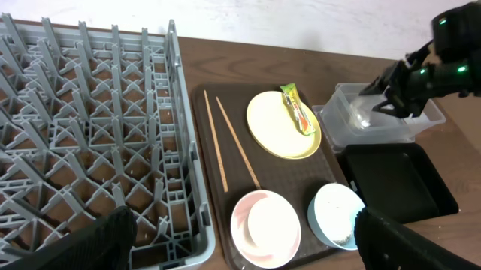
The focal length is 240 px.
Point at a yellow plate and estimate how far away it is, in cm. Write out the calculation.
Location: (271, 122)
Endpoints: (247, 108), (320, 144)
Apparent size = sqrt((320 - 247)**2 + (144 - 108)**2) = 81 px
True size ~ 18.7 cm
Distance from the camera = focal length * true size / apparent size = 240 * 18.7 / 81 = 55.4 cm
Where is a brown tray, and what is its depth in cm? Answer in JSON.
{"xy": [294, 178], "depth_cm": 51.2}
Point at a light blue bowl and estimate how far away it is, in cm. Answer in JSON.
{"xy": [334, 191], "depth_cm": 49.0}
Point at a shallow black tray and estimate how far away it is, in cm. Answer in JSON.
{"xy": [391, 172], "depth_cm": 61.1}
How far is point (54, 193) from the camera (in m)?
0.36
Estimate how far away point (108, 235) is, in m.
0.08
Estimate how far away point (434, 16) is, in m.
0.81
